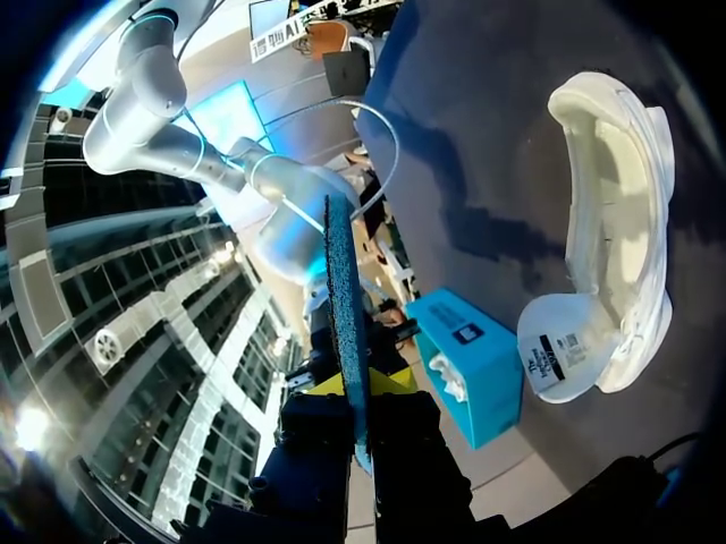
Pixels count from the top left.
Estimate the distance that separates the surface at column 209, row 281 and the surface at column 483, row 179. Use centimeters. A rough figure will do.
That's roughly 599 cm.
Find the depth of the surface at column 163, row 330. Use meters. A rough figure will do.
3.19 m.
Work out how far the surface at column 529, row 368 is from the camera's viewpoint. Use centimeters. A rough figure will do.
Roughly 11 cm.
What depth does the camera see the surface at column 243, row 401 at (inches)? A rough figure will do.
Somewhere near 167 in.
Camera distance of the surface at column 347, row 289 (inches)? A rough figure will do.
It's about 3 in away.
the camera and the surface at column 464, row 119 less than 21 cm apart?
Nope
